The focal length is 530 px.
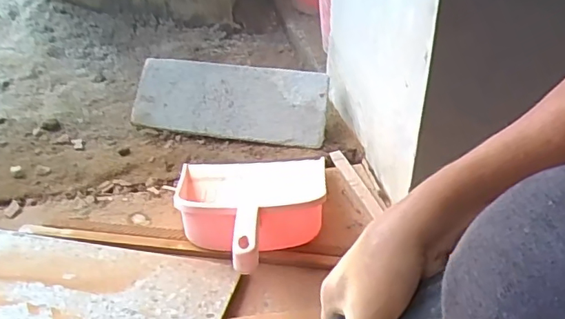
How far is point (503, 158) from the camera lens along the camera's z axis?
0.368 meters

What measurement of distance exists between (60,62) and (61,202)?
1.612ft

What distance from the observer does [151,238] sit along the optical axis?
0.712m

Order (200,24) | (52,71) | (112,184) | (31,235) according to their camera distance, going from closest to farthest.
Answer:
1. (31,235)
2. (112,184)
3. (52,71)
4. (200,24)

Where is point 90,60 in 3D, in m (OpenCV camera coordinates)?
(-0.430, -0.221, 1.184)

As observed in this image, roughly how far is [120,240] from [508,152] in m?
0.519

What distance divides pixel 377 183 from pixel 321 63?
398 mm

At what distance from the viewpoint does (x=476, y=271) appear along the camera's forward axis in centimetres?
21.6

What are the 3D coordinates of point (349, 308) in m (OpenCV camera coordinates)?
(0.046, 0.101, 0.359)

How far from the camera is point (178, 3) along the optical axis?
127.2 cm

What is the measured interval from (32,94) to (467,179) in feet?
3.104

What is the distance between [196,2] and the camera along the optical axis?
1273 millimetres

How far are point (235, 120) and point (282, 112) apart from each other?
81 mm

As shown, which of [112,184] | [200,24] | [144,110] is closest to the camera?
[112,184]

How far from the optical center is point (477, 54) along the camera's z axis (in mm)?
620

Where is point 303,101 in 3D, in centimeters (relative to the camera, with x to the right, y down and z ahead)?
(3.6, -9.9, 89.6)

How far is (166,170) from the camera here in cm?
85.3

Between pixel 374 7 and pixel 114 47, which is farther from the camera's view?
pixel 114 47

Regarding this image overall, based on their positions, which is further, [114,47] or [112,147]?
[114,47]

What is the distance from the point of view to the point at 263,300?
628 mm

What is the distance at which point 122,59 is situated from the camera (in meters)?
1.201

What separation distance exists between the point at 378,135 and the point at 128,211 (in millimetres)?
383

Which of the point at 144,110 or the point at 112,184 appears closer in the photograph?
the point at 112,184
